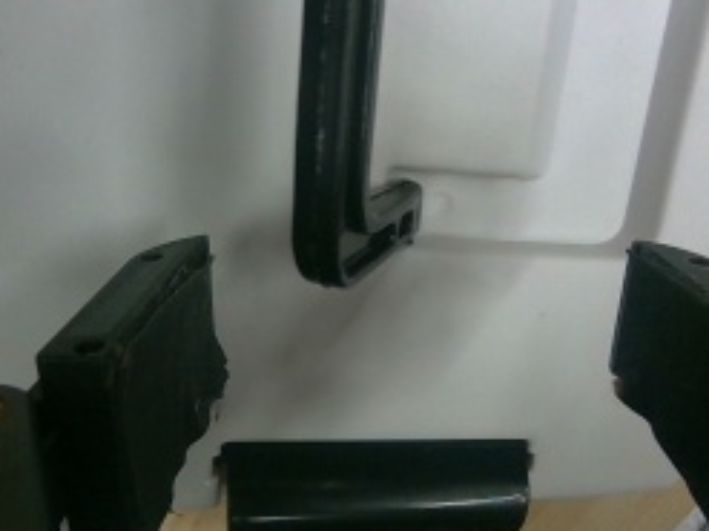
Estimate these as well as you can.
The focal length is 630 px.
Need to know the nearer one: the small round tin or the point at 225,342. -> no small round tin visible
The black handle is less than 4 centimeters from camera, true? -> no
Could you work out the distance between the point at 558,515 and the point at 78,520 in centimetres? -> 15.0 centimeters
